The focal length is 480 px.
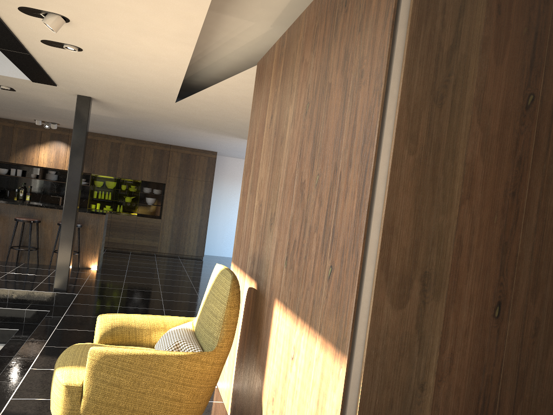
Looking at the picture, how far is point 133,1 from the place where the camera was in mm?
3016

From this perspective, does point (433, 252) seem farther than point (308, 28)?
No

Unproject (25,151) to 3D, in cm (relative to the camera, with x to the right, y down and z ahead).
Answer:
(-567, -141, 1079)

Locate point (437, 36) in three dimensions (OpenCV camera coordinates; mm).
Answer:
(585, -645, 1739)

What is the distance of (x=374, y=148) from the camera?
1.71 meters

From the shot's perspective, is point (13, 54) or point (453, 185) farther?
point (13, 54)

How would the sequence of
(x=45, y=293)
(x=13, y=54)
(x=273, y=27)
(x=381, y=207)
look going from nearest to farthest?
1. (x=381, y=207)
2. (x=273, y=27)
3. (x=13, y=54)
4. (x=45, y=293)

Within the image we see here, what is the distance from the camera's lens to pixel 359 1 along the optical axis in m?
2.01

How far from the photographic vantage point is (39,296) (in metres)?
6.39

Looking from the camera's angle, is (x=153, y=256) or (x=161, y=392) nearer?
(x=161, y=392)

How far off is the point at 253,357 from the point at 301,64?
70.0 inches

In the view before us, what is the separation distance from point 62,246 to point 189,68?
303 cm

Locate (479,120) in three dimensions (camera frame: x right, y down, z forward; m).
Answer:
(0.76, -0.35, 1.80)

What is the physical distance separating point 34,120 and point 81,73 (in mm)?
5993

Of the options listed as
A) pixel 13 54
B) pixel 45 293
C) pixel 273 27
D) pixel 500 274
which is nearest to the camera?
pixel 500 274

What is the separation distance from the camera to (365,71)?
1867 mm

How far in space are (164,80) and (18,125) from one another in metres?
7.34

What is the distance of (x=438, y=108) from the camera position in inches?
69.1

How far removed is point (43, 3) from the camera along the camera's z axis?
3.26 m

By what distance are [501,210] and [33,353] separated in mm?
4457

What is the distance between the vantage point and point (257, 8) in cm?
367

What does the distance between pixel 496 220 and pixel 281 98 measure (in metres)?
1.66

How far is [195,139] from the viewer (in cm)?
985
